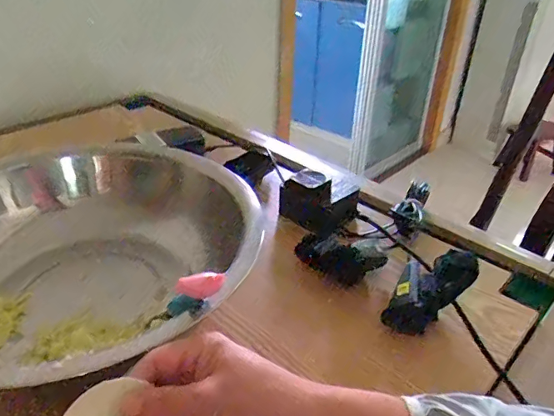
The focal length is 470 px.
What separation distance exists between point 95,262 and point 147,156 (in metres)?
0.136

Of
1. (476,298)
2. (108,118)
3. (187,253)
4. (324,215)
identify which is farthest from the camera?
(108,118)

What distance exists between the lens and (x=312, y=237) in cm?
50.6

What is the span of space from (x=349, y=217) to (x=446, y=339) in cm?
17.4

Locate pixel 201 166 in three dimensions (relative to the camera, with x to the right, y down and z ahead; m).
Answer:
(-0.085, -0.046, 0.520)

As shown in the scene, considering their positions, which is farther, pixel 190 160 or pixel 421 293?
pixel 190 160

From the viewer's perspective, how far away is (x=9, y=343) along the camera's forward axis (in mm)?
420

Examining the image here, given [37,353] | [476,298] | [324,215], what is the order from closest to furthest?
[37,353]
[476,298]
[324,215]

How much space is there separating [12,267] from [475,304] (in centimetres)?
49.1

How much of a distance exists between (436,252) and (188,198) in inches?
11.58

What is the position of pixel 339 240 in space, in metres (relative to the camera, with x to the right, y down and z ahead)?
(0.076, 0.040, 0.567)

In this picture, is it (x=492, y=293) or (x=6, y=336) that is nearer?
(x=6, y=336)

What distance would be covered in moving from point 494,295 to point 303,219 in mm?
233

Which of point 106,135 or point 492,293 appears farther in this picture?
point 106,135

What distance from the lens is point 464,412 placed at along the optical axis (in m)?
0.294

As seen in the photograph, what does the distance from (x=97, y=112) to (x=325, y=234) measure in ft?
1.705

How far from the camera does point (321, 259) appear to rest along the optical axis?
19.86 inches

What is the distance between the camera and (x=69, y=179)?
1.567 feet

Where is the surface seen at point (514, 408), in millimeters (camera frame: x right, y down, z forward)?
(156, 132, 304)

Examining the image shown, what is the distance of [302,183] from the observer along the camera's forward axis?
564 mm

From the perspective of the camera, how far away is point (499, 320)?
456 mm

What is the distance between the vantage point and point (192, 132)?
2.339ft

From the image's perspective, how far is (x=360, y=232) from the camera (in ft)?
1.827
